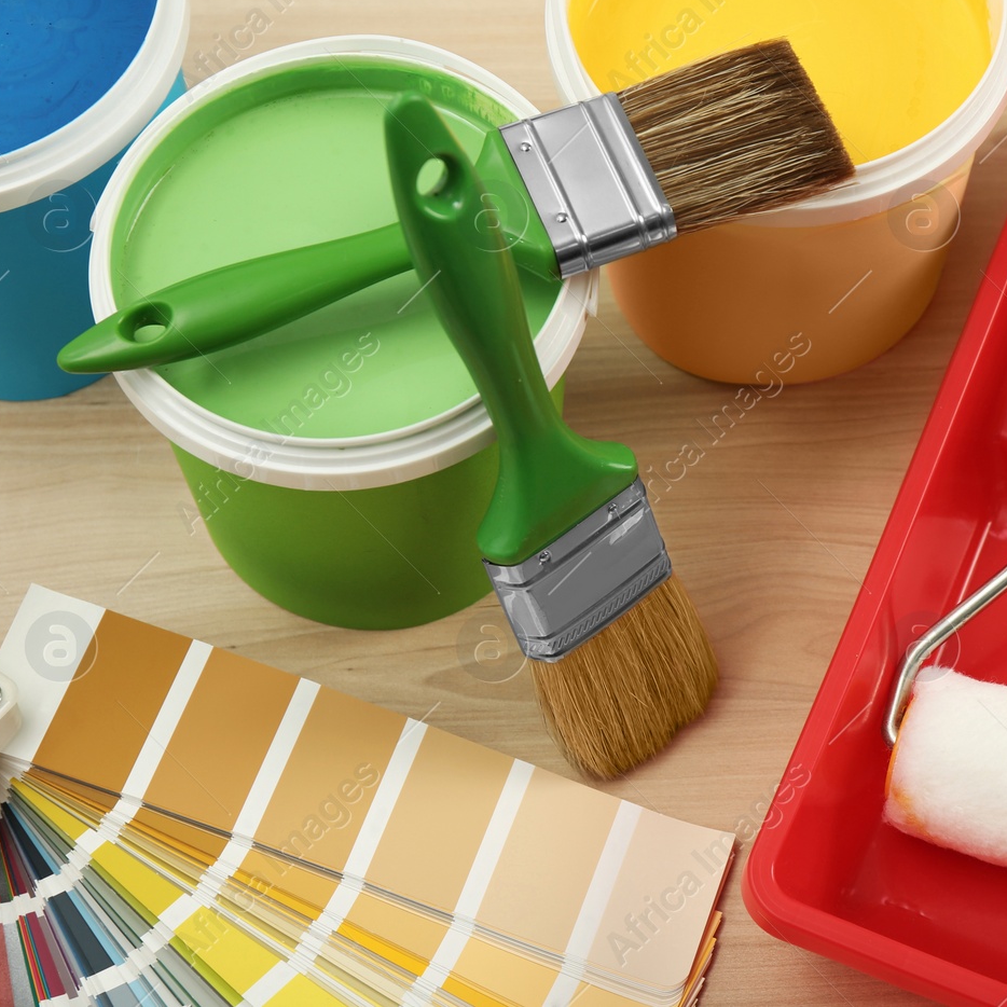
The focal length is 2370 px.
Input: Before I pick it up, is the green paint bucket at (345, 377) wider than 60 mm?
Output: yes
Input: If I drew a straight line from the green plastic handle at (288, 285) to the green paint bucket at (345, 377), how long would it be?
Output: About 31 mm, straight-line.
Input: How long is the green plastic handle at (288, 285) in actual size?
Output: around 118 mm
